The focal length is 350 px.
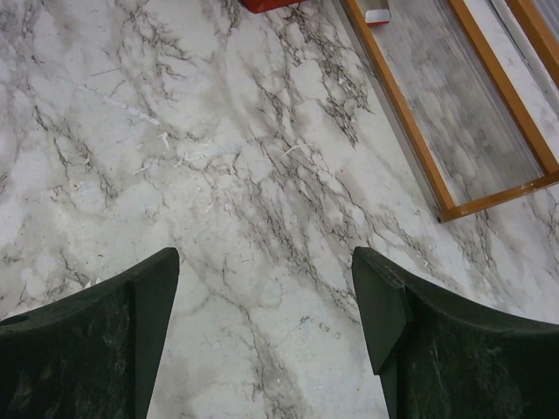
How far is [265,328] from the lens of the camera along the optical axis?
31.8 cm

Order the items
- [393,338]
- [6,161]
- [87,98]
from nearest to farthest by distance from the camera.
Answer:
[393,338], [6,161], [87,98]

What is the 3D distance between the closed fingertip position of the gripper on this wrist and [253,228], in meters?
0.197

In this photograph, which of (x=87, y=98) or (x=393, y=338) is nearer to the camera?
(x=393, y=338)

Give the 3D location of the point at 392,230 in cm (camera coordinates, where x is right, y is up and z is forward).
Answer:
(12.2, -2.1, 37.6)

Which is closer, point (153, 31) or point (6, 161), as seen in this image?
point (6, 161)

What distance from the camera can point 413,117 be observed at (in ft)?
1.410

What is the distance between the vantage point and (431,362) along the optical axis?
7.6 cm

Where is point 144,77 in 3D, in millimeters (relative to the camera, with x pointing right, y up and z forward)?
(-148, 146, 371)

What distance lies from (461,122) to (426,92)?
0.197ft

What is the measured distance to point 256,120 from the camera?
0.383 meters

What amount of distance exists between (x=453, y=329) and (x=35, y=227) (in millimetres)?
348

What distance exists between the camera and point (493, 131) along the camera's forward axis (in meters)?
0.447

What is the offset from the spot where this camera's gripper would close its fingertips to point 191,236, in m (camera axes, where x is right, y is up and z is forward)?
(-0.079, -0.006, 0.181)

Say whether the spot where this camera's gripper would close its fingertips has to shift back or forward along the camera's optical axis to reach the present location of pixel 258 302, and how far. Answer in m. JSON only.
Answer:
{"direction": "forward", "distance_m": 0.175}

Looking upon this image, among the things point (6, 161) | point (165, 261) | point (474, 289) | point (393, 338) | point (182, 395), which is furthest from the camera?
point (474, 289)

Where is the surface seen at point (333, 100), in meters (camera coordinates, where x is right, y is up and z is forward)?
(0.063, 0.132, 0.412)

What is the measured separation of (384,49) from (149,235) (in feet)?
1.240

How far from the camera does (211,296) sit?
317 mm

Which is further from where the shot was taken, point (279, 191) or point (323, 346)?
point (279, 191)

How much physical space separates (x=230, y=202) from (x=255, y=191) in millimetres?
29

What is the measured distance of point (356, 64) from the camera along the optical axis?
1.435 ft

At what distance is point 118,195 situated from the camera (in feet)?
1.074

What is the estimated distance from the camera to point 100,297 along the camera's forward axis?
0.294 feet

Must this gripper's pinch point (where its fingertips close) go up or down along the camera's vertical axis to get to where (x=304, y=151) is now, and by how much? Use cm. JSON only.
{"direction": "up", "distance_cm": 8.5}

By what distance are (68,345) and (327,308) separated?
28.8cm

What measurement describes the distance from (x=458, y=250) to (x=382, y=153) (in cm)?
14.1
